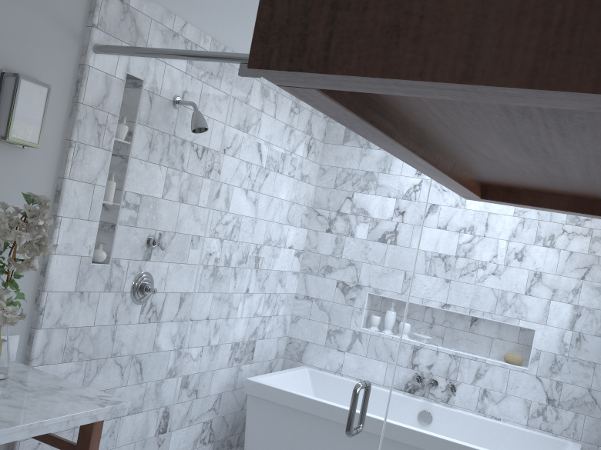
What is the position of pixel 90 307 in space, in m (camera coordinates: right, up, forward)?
(-1.66, -0.65, 5.41)

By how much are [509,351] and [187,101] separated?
3.78 m

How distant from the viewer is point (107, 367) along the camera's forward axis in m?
5.22

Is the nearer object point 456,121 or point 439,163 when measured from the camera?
point 456,121

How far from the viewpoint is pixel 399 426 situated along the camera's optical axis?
16.5 feet

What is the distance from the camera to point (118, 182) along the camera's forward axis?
608 centimetres

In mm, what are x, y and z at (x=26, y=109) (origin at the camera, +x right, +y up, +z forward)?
(-1033, 435, 2596)

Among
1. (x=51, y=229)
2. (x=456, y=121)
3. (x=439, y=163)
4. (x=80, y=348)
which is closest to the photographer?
(x=456, y=121)

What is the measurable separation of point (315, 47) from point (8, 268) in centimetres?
236

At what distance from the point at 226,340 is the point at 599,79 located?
5621mm

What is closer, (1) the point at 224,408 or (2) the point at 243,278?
(1) the point at 224,408

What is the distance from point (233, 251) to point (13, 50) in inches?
145

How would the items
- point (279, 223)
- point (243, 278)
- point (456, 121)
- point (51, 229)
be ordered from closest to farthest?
point (456, 121) → point (51, 229) → point (243, 278) → point (279, 223)

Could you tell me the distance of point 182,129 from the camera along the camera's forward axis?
6470 mm

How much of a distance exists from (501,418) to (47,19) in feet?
15.5

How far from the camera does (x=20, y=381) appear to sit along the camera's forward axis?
2.55m

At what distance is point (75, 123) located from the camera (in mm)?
2889

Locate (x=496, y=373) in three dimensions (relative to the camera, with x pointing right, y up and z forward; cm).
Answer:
(170, -129, 589)

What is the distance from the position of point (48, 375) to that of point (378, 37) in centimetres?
264

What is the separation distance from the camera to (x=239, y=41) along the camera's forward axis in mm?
3604

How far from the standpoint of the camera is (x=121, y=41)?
3.05m

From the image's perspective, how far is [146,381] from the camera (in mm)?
5267

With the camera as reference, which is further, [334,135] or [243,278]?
[334,135]
